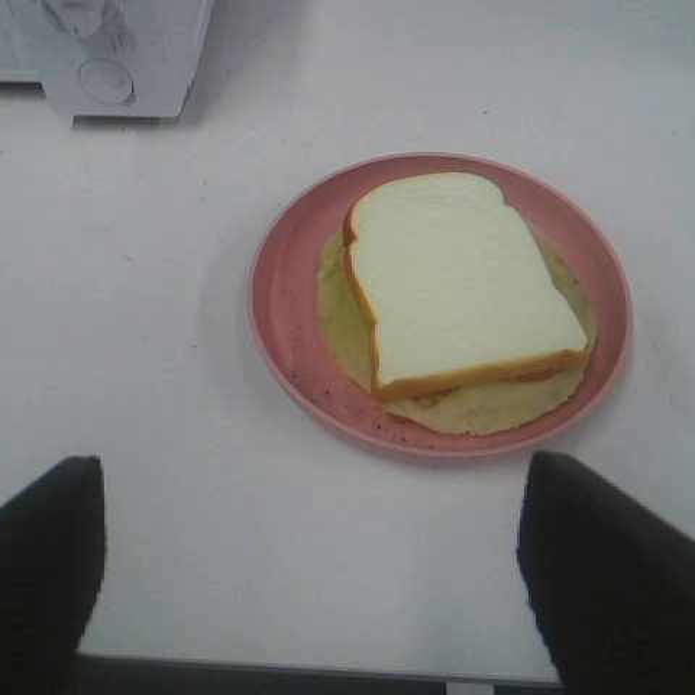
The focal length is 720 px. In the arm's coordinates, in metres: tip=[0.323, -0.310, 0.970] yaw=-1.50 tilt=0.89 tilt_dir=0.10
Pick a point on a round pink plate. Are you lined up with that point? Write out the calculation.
Round pink plate: pixel (284, 312)
Where the gripper would land if lowered vertically: (319, 657)
Gap right in the picture ~ -0.018 m
Gap up in the picture ~ 0.185 m
Picture right, in the arm's axes = (cos(yaw), sin(yaw)) = (cos(-1.50), sin(-1.50)) = (0.071, -0.997)
Picture up, in the arm's axes = (-sin(yaw), cos(yaw)) = (0.997, 0.071)
Move = gap right * picture right + gap up * picture up = -0.018 * (0.071, -0.997) + 0.185 * (0.997, 0.071) = (0.183, 0.031) m
Target = tip + move = (0.323, -0.310) + (0.183, 0.031) = (0.506, -0.279) m
Distance to move = sqrt(0.183**2 + 0.031**2) = 0.186 m
Lined up (within 0.02 m)? 0.186 >= 0.02, so no
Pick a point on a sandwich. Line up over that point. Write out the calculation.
Sandwich: pixel (461, 283)
Where the gripper would land if lowered vertically: (319, 657)
Gap right in the picture ~ 0.076 m
Gap up in the picture ~ 0.171 m
Picture right, in the arm's axes = (cos(yaw), sin(yaw)) = (cos(-1.50), sin(-1.50)) = (0.071, -0.997)
Picture up, in the arm's axes = (-sin(yaw), cos(yaw)) = (0.997, 0.071)
Move = gap right * picture right + gap up * picture up = 0.076 * (0.071, -0.997) + 0.171 * (0.997, 0.071) = (0.176, -0.064) m
Target = tip + move = (0.323, -0.310) + (0.176, -0.064) = (0.499, -0.374) m
Distance to move = sqrt(0.176**2 + (-0.064)**2) = 0.187 m
Lined up before moving (within 0.02 m)? 0.187 >= 0.02, so no
